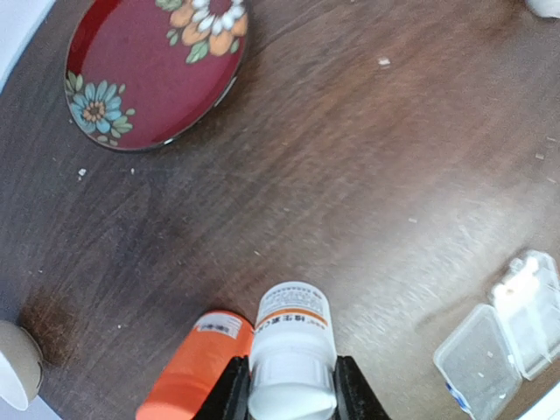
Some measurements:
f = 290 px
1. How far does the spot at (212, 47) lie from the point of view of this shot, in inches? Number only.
6.9
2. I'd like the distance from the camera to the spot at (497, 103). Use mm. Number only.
175
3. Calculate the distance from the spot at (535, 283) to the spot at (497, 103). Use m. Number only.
0.158
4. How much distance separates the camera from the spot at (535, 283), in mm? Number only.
193
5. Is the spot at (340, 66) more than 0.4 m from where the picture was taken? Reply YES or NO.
NO
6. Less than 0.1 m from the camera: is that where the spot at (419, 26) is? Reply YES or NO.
NO
